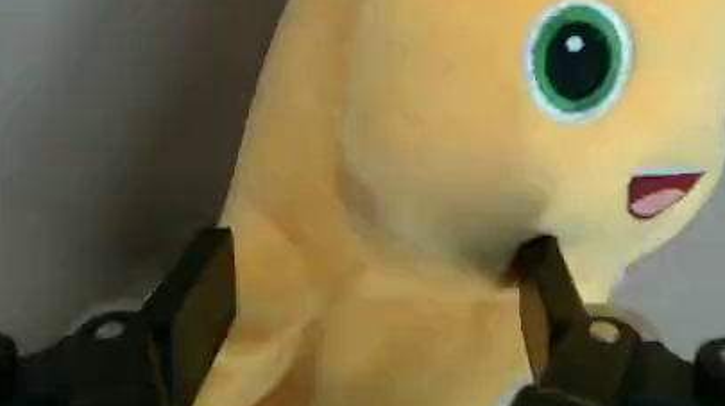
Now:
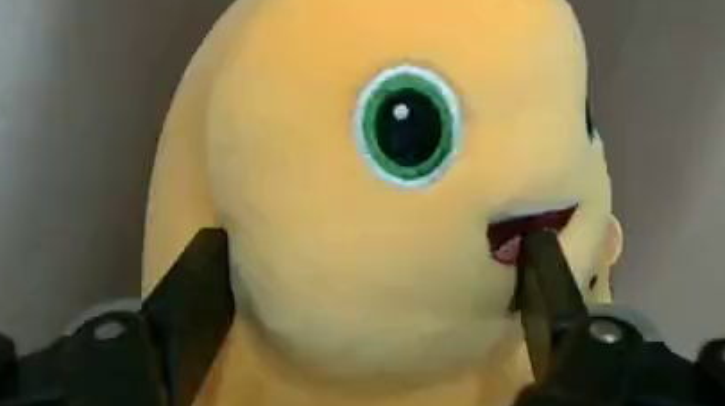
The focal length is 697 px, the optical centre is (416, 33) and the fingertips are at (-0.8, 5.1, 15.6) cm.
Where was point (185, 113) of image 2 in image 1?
out of view
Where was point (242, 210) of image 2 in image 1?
[387, 106]
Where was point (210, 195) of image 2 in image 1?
[346, 80]
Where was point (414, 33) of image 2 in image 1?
out of view
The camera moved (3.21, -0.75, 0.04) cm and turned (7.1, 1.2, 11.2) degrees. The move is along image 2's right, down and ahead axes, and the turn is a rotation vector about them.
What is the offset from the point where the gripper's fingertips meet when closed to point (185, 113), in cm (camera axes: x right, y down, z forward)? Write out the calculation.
Match in image 1: out of view, so can't triangulate
Depth by eye ≈ 15.6 cm
Right of the camera = (x - centre x) · depth / focal length = (185 - 416) · 15.6 / 697 = -5.2 cm
Down from the camera = (y - centre y) · depth / focal length = (113 - 33) · 15.6 / 697 = 1.8 cm
Offset = (right, down, depth) - fingertips = (-5.2, 1.8, 15.6) - (-0.8, 5.1, 15.6) = (-4.4, -3.3, 0.0) cm
Is that point where the fingertips would close? no
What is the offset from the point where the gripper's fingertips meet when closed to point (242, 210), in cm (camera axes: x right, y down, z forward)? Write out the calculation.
Match in image 1: (387, 106)
Lens distortion: small
Without the rotation = (387, 106) rotated by (-7.1, -1.2, -11.2) degrees = (395, 200)
Shift in x = 395 - 242 = 153 px
Pixels from centre = 395 - 416 = -21 px
Depth = (focal length · move right - pixels from centre · move ahead) / shift = (697 · 3.21 - (-21) · 0.04) / 153 = (2237.37 - (-0.84)) / 153 = 2238.21 / 153 = 14.6 cm
Right of the camera = (x - centre x) · depth / focal length = (242 - 416) · 14.6 / 697 = -3.6 cm
Down from the camera = (y - centre y) · depth / focal length = (210 - 33) · 14.6 / 697 = 3.7 cm
Offset = (right, down, depth) - fingertips = (-3.6, 3.7, 14.6) - (-0.8, 5.1, 15.6) = (-2.8, -1.4, -1.0) cm
Is that point where the fingertips would close? maybe
